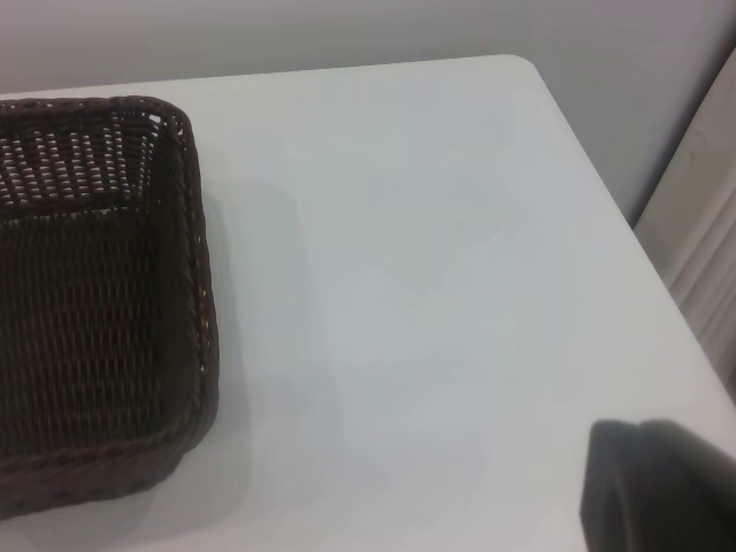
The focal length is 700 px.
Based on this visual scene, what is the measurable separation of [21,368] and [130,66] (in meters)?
0.357

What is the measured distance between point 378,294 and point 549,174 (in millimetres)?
201

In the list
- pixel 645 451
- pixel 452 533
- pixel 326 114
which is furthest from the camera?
pixel 326 114

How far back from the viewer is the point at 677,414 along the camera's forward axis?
0.462 meters

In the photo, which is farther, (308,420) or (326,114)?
(326,114)

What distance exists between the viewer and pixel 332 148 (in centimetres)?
61.5

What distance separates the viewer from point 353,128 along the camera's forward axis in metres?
0.635

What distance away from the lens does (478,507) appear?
16.44 inches

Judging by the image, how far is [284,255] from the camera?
53.6 centimetres

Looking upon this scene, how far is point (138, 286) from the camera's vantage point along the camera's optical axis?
1.661 ft

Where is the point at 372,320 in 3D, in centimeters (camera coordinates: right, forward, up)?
(0.7, 50.1, -2.8)

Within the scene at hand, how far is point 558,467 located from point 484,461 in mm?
45

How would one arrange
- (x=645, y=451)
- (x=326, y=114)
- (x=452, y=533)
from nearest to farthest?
(x=645, y=451) → (x=452, y=533) → (x=326, y=114)

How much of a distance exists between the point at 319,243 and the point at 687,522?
46.4 centimetres

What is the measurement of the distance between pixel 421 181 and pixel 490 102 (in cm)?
13.1

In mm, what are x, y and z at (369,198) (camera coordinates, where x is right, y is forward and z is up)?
(7, 579, 69)

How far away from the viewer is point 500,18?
28.57 inches

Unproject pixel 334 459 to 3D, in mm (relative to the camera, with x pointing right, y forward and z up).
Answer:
(-17, 434, -110)

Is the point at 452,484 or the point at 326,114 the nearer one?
the point at 452,484

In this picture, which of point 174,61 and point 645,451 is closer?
point 645,451

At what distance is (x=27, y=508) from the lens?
39.4 centimetres

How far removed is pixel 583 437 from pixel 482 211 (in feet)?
0.674

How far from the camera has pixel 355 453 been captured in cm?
43.7
